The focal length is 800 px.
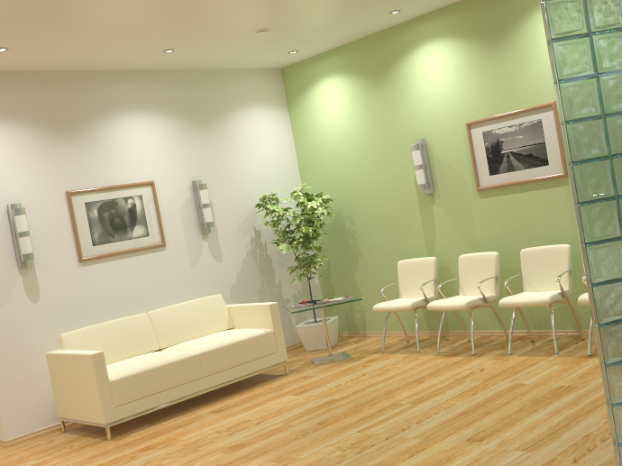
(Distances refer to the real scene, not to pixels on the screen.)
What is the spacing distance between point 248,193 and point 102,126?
6.31 ft

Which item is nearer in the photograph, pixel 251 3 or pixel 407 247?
pixel 251 3

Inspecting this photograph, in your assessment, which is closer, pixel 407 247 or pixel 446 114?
pixel 446 114

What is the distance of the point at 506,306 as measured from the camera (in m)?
7.08

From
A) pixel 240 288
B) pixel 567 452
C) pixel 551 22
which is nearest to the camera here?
pixel 551 22

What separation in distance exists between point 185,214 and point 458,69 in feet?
10.6

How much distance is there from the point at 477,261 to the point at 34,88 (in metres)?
4.58

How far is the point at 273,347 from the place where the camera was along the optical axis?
7.91m

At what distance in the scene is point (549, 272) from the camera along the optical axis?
735 centimetres

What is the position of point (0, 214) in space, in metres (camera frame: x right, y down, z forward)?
(-2.81, -0.16, 7.25)

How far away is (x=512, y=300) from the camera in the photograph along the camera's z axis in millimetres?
7063

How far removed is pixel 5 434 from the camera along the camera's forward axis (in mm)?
7090

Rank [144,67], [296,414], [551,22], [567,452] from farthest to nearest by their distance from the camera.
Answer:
[144,67]
[296,414]
[567,452]
[551,22]

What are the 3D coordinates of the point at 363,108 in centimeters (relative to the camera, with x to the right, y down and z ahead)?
(59, -139, 894)

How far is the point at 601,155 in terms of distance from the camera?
12.7 feet

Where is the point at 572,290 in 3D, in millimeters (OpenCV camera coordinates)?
(2438, 537, 7432)

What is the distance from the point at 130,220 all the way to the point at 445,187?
3.26 meters

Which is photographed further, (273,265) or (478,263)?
(273,265)

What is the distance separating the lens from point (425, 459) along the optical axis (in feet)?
15.8

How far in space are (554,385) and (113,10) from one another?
435 cm

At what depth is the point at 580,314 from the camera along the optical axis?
7.42 metres

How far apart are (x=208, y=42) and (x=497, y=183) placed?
312 centimetres

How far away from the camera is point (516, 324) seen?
26.0ft
